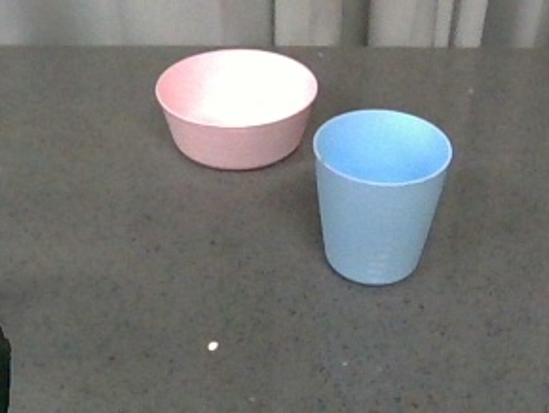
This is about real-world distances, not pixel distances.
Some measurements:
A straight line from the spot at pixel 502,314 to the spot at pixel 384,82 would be 29 cm long.
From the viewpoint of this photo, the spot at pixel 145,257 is 47 cm away.
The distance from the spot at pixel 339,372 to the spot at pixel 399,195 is 10 cm.
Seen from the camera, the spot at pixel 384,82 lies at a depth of 67 cm.
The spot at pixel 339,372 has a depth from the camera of 40 cm.
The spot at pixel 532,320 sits 43 cm from the camera.
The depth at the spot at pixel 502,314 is 43 cm.
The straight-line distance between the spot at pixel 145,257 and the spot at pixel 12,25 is 37 cm.
